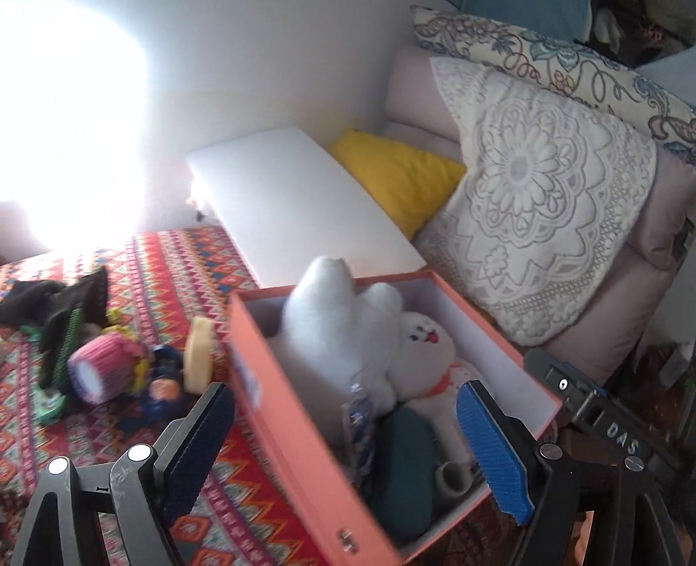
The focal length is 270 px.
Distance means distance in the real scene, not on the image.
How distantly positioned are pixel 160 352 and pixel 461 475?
0.392m

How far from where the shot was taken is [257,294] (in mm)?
336

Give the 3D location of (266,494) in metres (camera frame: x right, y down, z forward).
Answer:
(-0.088, 0.229, 0.248)

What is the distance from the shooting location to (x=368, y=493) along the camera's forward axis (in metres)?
0.235

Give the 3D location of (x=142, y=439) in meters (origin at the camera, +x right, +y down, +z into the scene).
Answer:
(-0.228, 0.169, 0.224)

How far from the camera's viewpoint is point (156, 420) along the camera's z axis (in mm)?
243

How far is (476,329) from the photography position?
0.428 meters

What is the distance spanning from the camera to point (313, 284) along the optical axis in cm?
33.4

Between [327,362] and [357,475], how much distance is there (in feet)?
0.415

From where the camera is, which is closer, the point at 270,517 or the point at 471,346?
the point at 270,517

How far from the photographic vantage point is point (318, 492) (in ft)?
0.663

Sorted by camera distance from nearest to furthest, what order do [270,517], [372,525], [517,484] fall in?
1. [517,484]
2. [372,525]
3. [270,517]

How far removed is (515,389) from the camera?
36.6 cm

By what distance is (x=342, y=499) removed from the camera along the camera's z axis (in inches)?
6.91

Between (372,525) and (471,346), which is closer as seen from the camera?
(372,525)

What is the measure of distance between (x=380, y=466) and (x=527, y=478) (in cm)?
25.8

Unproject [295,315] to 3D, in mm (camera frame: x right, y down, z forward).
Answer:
(-58, 31, 317)

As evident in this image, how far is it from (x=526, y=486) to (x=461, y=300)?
1.414 ft

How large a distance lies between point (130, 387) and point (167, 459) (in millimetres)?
274

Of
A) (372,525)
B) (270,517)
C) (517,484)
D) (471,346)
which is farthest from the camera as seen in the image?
(471,346)

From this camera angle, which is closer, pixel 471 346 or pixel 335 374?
pixel 335 374

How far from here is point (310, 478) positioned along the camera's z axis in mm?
211

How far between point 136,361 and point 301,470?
0.716 feet
